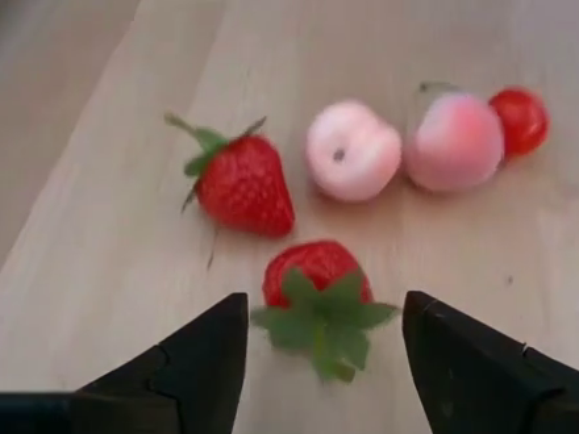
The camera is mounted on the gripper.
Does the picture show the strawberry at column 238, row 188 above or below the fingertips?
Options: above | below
above

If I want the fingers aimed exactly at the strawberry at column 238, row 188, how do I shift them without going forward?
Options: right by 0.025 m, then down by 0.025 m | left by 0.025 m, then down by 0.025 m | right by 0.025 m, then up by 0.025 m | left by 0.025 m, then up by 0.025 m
left by 0.025 m, then up by 0.025 m

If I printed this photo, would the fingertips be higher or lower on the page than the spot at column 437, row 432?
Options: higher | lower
higher

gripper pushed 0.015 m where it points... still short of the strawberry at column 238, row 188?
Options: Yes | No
Yes

